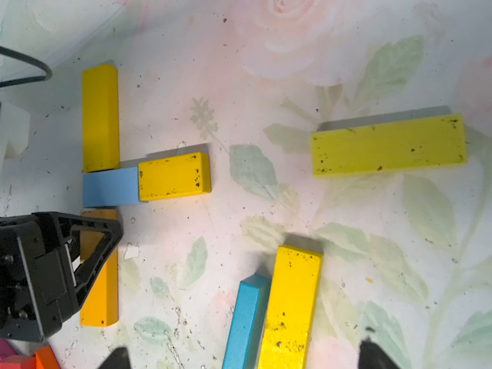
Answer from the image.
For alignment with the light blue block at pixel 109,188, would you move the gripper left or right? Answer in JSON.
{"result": "left"}
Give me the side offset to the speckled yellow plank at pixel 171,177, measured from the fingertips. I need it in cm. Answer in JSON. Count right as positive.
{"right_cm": -5.1}
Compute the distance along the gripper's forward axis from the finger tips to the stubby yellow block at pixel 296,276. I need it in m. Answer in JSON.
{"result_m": 0.105}
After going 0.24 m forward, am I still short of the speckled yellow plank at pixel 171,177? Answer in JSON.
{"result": false}
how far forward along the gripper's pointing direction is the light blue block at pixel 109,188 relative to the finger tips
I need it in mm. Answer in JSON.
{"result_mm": 183}
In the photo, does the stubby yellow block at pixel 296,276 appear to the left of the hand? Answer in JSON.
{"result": false}
